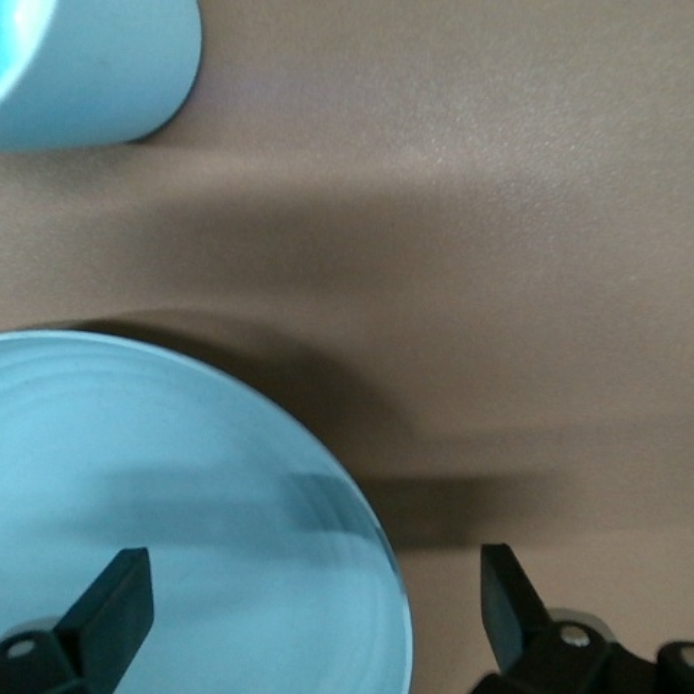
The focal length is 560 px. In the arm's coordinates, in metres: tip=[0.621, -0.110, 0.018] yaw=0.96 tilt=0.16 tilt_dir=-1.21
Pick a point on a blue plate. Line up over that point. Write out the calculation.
Blue plate: at (51, 448)
Spot straight below the gripper: (325, 519)
Error right in the picture ≈ -0.092 m
Error up in the picture ≈ 0.021 m
Picture right, in the arm's axes = (cos(yaw), sin(yaw)) = (cos(0.96), sin(0.96)) = (0.574, 0.819)
Picture up, in the arm's axes = (-sin(yaw), cos(yaw)) = (-0.819, 0.574)
Move = error right × picture right + error up × picture up = -0.092 × (0.574, 0.819) + 0.021 × (-0.819, 0.574) = (-0.070, -0.063) m
New position = tip + move = (0.621, -0.110) + (-0.070, -0.063) = (0.551, -0.173) m
Distance to move = √((-0.070)² + (-0.063)²) = 0.094 m
Lined up before moving (within 0.02 m)? 0.094 ≥ 0.02, so no
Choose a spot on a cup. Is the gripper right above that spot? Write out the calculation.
Cup: at (122, 73)
Spot straight below the gripper: (325, 519)
Error right in the picture ≈ -0.031 m
Error up in the picture ≈ 0.124 m
Picture right, in the arm's axes = (cos(yaw), sin(yaw)) = (cos(0.96), sin(0.96)) = (0.574, 0.819)
Picture up, in the arm's axes = (-sin(yaw), cos(yaw)) = (-0.819, 0.574)
Move = error right × picture right + error up × picture up = -0.031 × (0.574, 0.819) + 0.124 × (-0.819, 0.574) = (-0.119, 0.046) m
New position = tip + move = (0.621, -0.110) + (-0.119, 0.046) = (0.502, -0.064) m
Distance to move = √((-0.119)² + 0.046²) = 0.128 m
Lined up (within 0.02 m)? 0.128 ≥ 0.02, so no
